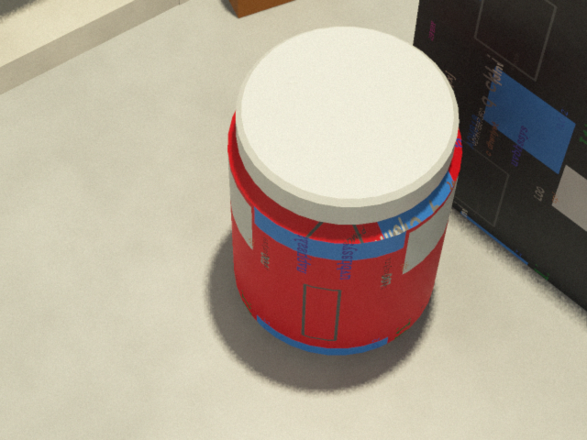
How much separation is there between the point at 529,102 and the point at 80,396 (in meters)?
0.206

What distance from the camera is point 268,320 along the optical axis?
50.4 centimetres

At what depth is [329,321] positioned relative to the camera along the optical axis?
18.98 inches

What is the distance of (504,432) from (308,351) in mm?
82

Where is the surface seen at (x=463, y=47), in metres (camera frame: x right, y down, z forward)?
(0.062, -0.063, 0.469)

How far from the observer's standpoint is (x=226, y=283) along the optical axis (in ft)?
1.740

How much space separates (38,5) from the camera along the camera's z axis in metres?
0.584

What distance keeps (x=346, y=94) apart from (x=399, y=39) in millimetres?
31

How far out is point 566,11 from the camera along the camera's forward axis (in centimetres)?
41.5

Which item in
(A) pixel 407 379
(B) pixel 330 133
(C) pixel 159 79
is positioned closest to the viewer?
(B) pixel 330 133

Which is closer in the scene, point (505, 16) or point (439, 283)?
point (505, 16)

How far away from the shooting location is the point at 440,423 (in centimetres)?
49.9

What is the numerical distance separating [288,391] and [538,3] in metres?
0.182

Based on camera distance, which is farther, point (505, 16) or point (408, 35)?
point (408, 35)

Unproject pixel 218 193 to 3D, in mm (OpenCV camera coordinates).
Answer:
(-32, -11, 553)

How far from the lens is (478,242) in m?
0.542

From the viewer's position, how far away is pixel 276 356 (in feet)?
1.684
